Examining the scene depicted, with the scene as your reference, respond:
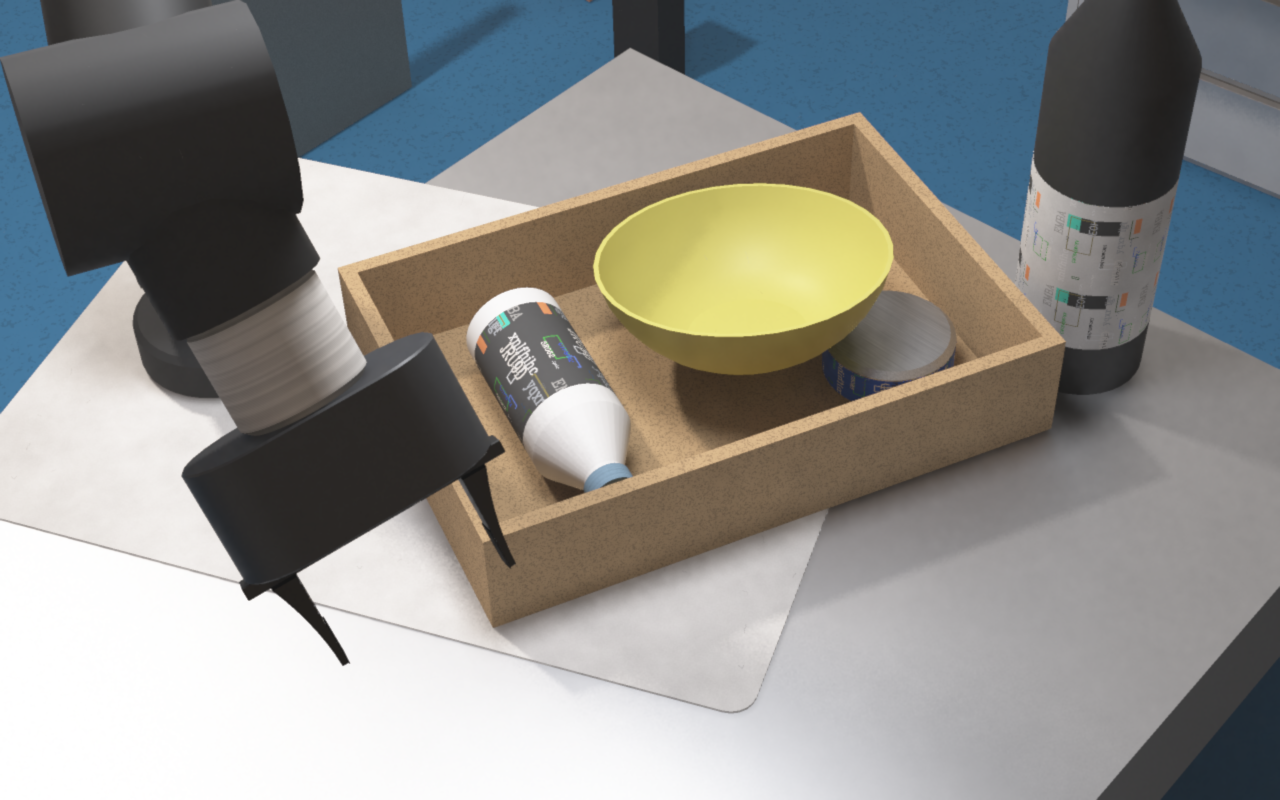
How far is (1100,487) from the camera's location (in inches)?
48.98

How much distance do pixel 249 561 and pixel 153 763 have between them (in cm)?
38.8

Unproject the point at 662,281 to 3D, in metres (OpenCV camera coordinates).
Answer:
(0.015, -0.078, 1.331)

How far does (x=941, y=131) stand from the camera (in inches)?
111.49

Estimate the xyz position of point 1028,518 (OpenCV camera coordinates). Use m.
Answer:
(0.236, 0.072, 1.227)

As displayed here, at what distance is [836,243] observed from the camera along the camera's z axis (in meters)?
1.324

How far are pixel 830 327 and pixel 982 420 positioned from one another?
0.117 meters

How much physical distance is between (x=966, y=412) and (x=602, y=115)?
0.438 metres

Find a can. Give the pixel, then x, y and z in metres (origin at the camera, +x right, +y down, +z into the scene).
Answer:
(891, 347), at (0.160, -0.033, 1.280)

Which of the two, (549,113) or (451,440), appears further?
(549,113)

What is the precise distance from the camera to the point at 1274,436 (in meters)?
1.272

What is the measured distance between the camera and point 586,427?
120.4cm

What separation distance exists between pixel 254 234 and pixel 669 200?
62.1 cm

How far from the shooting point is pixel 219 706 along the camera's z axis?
44.86 inches

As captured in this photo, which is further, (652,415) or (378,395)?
(652,415)

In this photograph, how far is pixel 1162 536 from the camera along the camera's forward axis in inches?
47.81

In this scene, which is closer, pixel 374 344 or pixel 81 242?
pixel 81 242

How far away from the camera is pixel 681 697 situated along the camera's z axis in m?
1.134
